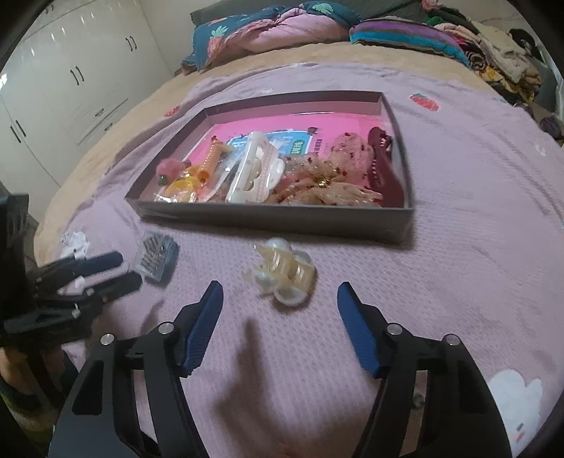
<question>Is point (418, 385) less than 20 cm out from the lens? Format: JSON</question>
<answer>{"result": true}</answer>
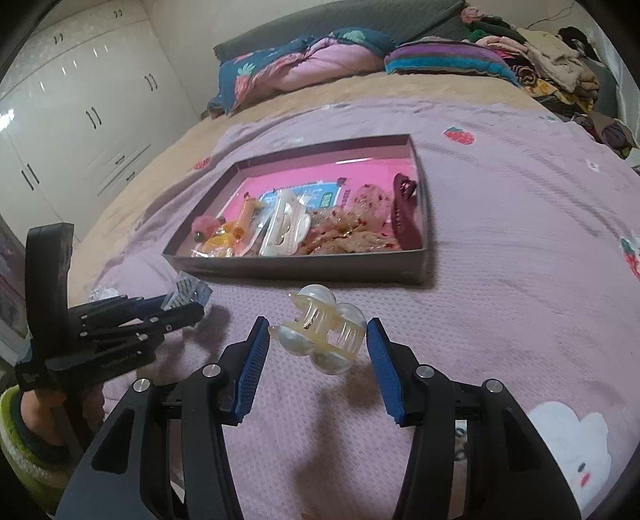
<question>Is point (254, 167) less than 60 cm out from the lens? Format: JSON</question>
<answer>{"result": true}</answer>
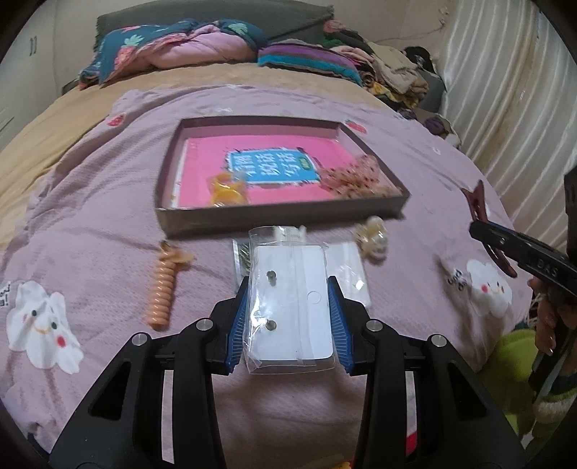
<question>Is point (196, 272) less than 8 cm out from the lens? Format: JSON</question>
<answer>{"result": false}</answer>
